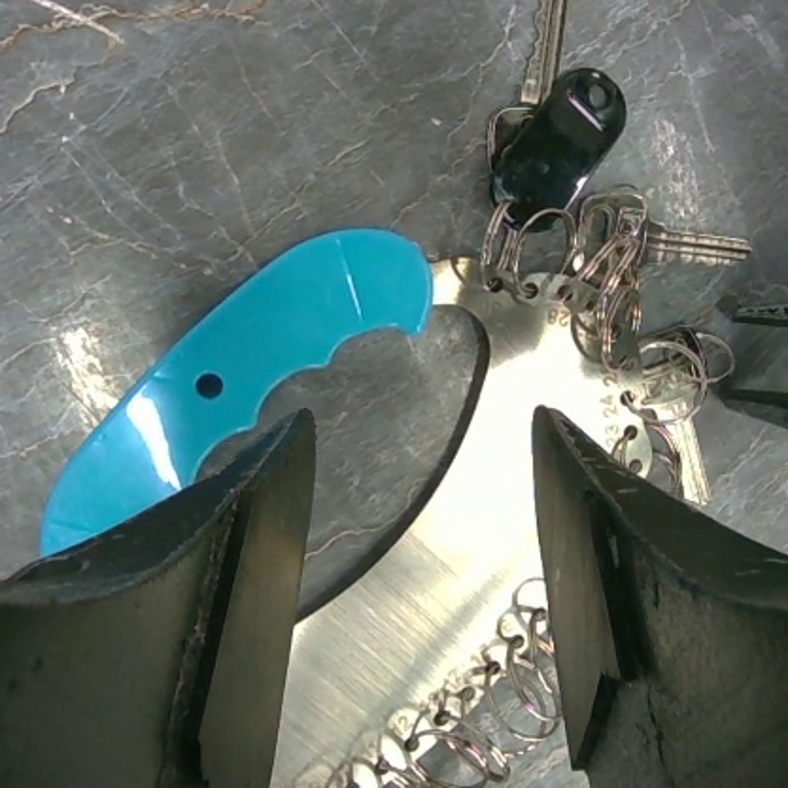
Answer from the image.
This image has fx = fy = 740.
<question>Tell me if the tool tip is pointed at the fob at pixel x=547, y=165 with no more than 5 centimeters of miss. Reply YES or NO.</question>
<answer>YES</answer>
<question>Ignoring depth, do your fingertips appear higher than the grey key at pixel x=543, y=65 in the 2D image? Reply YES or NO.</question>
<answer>NO</answer>
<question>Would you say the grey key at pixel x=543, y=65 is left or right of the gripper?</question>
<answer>right</answer>
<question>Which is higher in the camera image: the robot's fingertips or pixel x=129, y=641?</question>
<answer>the robot's fingertips</answer>
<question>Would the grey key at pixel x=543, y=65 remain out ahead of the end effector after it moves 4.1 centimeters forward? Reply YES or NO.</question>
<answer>YES</answer>
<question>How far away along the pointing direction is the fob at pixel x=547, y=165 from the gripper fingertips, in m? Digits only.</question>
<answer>0.072</answer>
